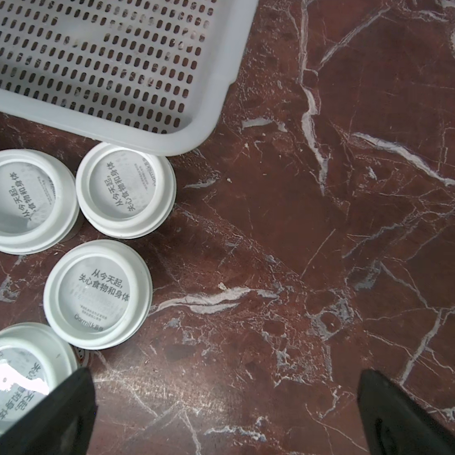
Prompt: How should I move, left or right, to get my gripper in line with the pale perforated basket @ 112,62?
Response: I'm going with left.

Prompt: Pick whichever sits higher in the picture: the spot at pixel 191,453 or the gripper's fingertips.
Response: In the picture, the gripper's fingertips appear higher than the spot at pixel 191,453.

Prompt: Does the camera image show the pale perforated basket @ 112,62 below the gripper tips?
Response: No.

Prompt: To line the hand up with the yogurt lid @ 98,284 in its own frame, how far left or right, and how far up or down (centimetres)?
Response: The in-plane displacement from the gripper axis to the yogurt lid @ 98,284 amounts to 9.3 centimetres left and 3.7 centimetres down.

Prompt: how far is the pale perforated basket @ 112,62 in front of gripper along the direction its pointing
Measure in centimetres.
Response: Around 26.8 centimetres forward.

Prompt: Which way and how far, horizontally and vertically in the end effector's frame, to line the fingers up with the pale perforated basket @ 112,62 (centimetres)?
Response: The gripper should go 12.1 centimetres left and 10.1 centimetres up.

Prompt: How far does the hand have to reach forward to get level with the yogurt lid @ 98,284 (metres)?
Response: I'd say 0.099 metres.

